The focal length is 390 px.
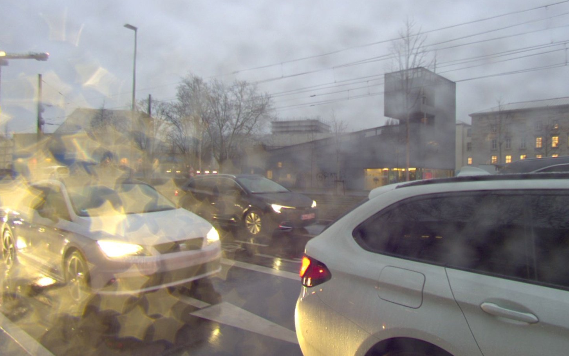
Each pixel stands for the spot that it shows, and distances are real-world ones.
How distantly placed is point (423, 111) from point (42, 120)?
36.9 meters

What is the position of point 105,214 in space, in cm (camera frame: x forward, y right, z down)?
(631, -277, 55)

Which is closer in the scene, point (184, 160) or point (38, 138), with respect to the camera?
point (38, 138)

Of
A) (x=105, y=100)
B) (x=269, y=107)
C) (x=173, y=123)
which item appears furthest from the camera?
(x=269, y=107)

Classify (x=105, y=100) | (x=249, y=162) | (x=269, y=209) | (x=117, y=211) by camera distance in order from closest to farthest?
(x=117, y=211) → (x=269, y=209) → (x=105, y=100) → (x=249, y=162)

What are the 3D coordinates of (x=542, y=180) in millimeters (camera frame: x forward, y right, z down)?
(1738, 1198, 10)

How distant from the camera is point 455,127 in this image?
4800 centimetres

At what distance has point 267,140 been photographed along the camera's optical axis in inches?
3120

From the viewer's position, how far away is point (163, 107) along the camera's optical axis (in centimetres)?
7607

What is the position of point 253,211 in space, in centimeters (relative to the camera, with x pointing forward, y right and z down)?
(940, -72, 77)

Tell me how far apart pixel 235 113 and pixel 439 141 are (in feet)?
146

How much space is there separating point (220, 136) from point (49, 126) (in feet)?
139

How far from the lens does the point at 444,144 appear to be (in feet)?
150

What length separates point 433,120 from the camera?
44.0 m

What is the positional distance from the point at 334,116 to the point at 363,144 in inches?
853

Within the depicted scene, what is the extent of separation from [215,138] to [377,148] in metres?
32.5

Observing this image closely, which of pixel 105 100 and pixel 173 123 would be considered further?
pixel 173 123

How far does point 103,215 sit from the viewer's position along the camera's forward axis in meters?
6.35

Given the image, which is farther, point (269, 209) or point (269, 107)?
point (269, 107)

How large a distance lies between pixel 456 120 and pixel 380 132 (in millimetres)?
10906

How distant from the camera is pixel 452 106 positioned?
155 feet

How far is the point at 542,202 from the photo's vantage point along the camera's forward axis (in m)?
1.75

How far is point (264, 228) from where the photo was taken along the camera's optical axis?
9.05 metres
